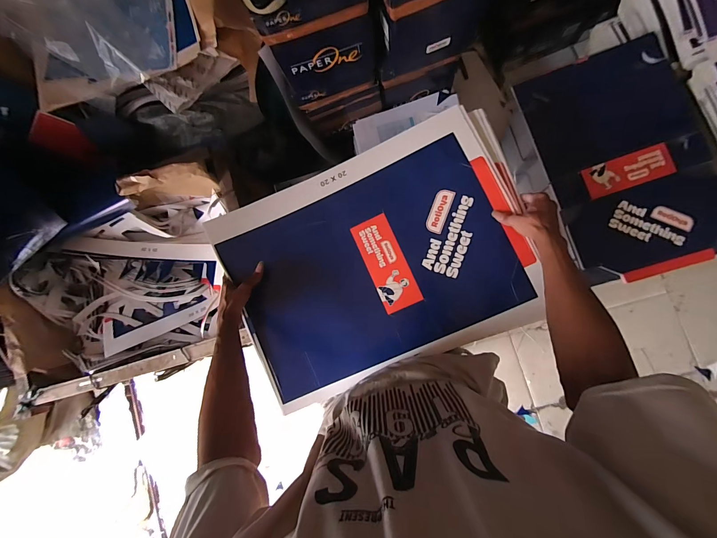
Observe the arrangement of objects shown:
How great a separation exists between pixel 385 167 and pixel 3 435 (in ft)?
6.83

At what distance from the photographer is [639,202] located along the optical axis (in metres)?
0.79

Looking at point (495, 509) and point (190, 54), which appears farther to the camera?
point (190, 54)

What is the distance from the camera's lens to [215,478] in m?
0.33

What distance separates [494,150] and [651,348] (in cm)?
119.1

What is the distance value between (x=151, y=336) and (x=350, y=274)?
2.599 feet

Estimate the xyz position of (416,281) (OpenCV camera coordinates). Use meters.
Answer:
(0.120, 0.025, 0.647)

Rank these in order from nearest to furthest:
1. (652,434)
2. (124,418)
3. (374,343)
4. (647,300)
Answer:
(652,434), (374,343), (647,300), (124,418)

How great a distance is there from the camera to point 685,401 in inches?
9.75

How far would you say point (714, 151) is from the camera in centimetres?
78.8

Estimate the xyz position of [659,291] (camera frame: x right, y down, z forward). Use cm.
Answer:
(116.4, 8.8, 121.9)

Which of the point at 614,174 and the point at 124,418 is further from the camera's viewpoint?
the point at 124,418

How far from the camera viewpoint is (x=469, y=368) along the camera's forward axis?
1.685ft

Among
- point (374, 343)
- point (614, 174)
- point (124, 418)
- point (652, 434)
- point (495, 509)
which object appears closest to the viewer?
point (495, 509)

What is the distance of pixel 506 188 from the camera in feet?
2.06

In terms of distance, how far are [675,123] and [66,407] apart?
268.8 centimetres

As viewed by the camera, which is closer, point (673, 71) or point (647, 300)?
point (673, 71)

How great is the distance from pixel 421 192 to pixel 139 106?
32.12 inches

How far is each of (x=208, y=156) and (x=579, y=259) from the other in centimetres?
102.7

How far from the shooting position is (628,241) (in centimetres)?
79.2

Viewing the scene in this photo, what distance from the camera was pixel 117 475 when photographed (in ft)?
5.18

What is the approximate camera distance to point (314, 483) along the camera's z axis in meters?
0.28

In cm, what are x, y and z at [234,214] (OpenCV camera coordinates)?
(-28.7, -12.5, 72.9)
